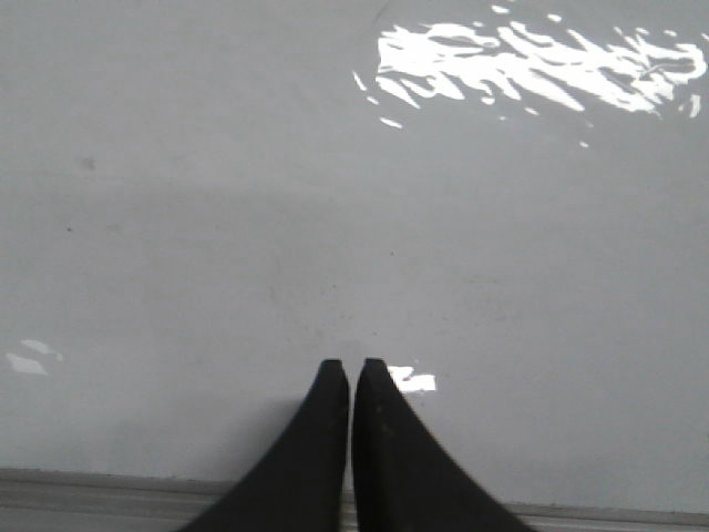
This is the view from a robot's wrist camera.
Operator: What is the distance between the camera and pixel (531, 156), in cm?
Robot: Maybe 14.7 centimetres.
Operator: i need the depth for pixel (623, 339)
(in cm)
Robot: Roughly 14.0 centimetres from the viewpoint.
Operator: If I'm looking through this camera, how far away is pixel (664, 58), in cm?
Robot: Pixel (664, 58) sits about 15.8 centimetres away.
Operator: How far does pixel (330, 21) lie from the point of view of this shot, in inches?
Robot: 5.9 inches or so.
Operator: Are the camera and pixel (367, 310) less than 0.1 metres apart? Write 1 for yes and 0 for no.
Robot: 0
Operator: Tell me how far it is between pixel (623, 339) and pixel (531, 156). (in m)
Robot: Around 0.053 metres, point to point.
